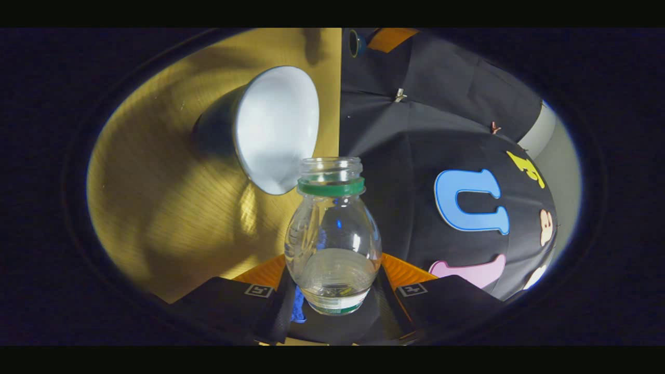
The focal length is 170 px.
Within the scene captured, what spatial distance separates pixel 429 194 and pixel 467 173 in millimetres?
167

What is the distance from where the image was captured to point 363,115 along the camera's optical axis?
1.918 feet

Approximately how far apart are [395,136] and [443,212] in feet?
1.117

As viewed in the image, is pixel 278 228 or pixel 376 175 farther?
pixel 376 175

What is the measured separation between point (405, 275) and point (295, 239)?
0.072 metres

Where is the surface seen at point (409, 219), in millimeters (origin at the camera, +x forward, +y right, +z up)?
(460, 232, -98)

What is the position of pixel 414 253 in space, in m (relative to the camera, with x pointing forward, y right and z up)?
(0.395, 0.229, -0.200)

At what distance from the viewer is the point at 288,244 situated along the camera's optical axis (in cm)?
9.1

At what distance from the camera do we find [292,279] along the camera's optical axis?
0.092 m

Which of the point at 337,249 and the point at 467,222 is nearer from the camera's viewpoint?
the point at 337,249

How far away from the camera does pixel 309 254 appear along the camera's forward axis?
0.274 feet

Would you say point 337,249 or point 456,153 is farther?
point 456,153

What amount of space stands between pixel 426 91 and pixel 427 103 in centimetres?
5.7

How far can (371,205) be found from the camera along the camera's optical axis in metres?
0.526

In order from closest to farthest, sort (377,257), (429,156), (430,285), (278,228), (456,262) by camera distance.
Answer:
(430,285)
(377,257)
(278,228)
(456,262)
(429,156)

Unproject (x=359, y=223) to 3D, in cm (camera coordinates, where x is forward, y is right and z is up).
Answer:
(8.5, 1.3, -1.9)

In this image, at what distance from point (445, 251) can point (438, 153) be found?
0.360 m

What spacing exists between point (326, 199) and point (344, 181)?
0.014m

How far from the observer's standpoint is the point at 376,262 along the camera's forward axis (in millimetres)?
89

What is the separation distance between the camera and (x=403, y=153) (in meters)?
0.523

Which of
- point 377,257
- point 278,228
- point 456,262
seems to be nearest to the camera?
point 377,257

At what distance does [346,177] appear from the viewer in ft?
0.259

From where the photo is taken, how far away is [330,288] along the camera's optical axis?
0.273 ft
